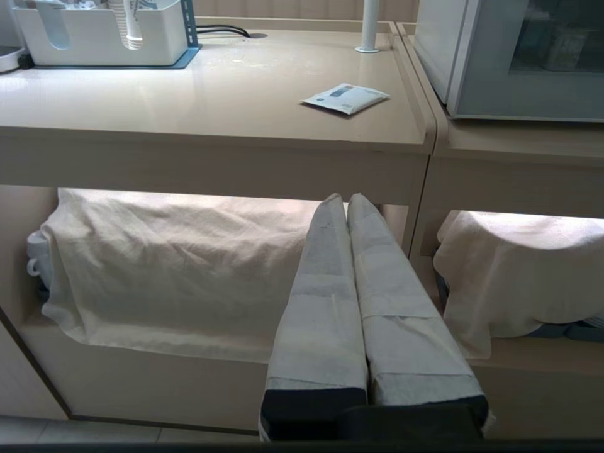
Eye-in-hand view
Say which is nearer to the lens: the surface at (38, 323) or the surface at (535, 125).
That's the surface at (535, 125).
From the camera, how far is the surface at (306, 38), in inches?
Maybe 41.5 inches.
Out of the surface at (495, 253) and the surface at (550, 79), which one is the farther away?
The surface at (495, 253) is farther.
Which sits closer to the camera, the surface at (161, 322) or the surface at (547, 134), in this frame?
Pretty sure it's the surface at (547, 134).
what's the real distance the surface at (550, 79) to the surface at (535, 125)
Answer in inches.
The distance is about 2.8 inches.
